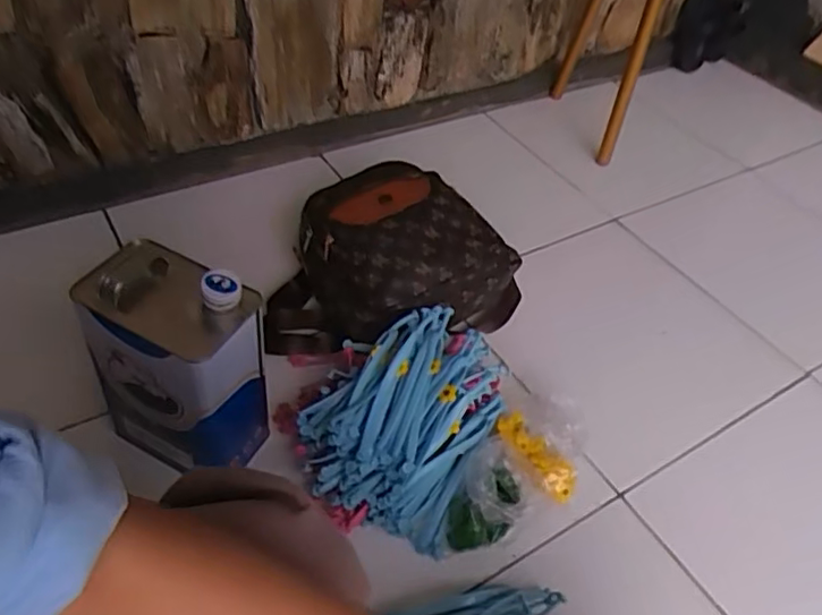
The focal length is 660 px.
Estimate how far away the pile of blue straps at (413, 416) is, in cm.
78.2
